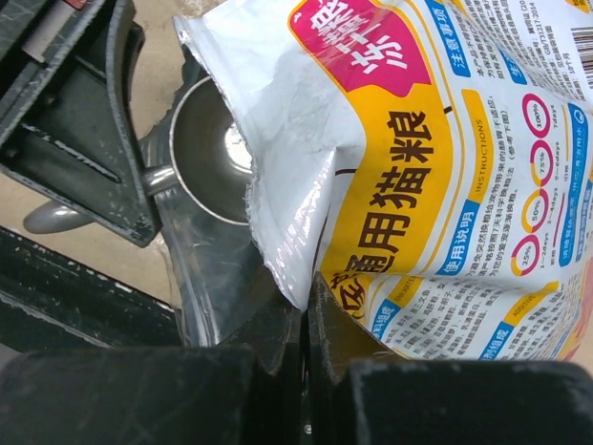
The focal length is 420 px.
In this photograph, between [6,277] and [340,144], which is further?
[6,277]

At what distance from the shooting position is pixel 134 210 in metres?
0.22

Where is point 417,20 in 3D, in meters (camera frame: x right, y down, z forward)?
(0.048, -0.079, 0.162)

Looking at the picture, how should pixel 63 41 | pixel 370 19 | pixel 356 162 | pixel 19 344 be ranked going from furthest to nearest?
pixel 19 344, pixel 63 41, pixel 370 19, pixel 356 162

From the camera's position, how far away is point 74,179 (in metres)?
0.21

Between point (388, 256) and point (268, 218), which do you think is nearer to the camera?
point (268, 218)

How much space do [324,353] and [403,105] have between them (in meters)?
0.10

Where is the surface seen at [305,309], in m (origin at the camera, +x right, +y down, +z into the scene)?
(0.002, 0.023, 0.108)

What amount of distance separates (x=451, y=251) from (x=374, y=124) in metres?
0.06

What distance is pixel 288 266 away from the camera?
10.9cm

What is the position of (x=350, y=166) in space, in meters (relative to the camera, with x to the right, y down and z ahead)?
(0.018, -0.018, 0.136)

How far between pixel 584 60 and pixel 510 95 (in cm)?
5.6

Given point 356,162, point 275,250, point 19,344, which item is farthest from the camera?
point 19,344

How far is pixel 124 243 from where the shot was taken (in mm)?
405

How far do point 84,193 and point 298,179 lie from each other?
138 mm

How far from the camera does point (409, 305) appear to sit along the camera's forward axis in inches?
6.71

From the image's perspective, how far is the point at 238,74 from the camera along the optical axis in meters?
0.16

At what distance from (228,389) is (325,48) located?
0.15m

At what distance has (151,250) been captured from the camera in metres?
0.40

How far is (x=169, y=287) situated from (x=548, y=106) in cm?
34.5

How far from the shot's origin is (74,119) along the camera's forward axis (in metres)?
0.20

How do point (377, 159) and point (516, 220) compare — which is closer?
point (377, 159)

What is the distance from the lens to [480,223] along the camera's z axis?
161 millimetres
